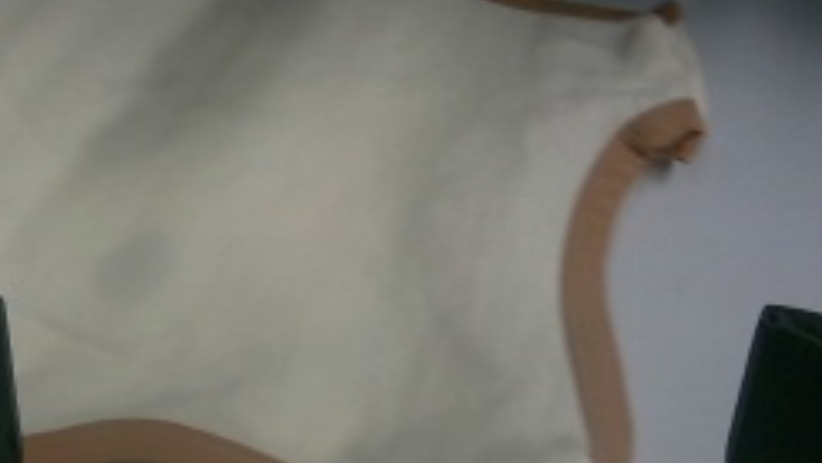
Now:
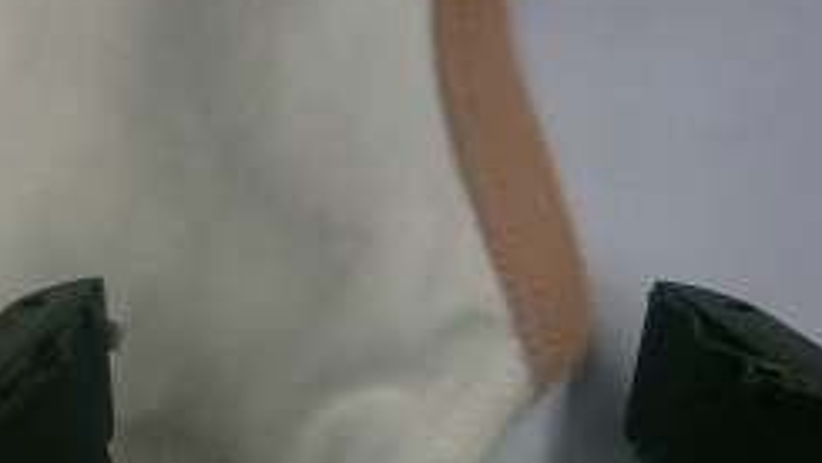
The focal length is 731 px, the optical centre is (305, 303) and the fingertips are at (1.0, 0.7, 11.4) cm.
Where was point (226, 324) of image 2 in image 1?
[429, 413]
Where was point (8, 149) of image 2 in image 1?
[306, 291]
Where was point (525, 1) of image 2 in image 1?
[614, 272]
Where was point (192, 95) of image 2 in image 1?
[422, 285]
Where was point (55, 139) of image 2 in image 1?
[335, 291]
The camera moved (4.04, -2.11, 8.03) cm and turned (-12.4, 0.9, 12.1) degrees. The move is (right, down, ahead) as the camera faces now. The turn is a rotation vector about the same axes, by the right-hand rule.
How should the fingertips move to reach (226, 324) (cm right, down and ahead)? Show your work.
In image 1: (429, 413)
Lens distortion: small
Corrected for the turn = (429, 413) rotated by (12.4, -0.9, -12.1) degrees = (420, 228)
Shift in x = 420 - 226 = 194 px
Pixels from centre = 420 - 305 = 115 px
Depth = (focal length * move right - pixels from centre * move ahead) / shift = (731 * 4.04 - 115 * 8.03) / 194 = (2953.24 - 923.45) / 194 = 2029.79 / 194 = 10.5 cm
Right of the camera = (x - centre x) * depth / focal length = (226 - 305) * 10.5 / 731 = -1.1 cm
Down from the camera = (y - centre y) * depth / focal length = (324 - 303) * 10.5 / 731 = 0.3 cm
From the fingertips = (right, down, depth) - fingertips = (-1.1, 0.3, 10.5) - (1.0, 0.7, 11.4) = (-2.1, -0.4, -0.9) cm
Between the fingers? maybe
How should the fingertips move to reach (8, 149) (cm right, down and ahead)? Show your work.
In image 1: (306, 291)
Lens distortion: small
Corrected for the turn = (306, 291) rotated by (12.4, -0.9, -12.1) degrees = (275, 132)
Shift in x = 275 - 8 = 267 px
Pixels from centre = 275 - 305 = -30 px
Depth = (focal length * move right - pixels from centre * move ahead) / shift = (731 * 4.04 - (-30) * 8.03) / 267 = (2953.24 - (-240.9)) / 267 = 3194.14 / 267 = 12.0 cm
Right of the camera = (x - centre x) * depth / focal length = (8 - 305) * 12.0 / 731 = -4.9 cm
Down from the camera = (y - centre y) * depth / focal length = (149 - 303) * 12.0 / 731 = -2.5 cm
From the fingertips = (right, down, depth) - fingertips = (-4.9, -2.5, 12.0) - (1.0, 0.7, 11.4) = (-5.9, -3.2, 0.6) cm
Between the fingers? no
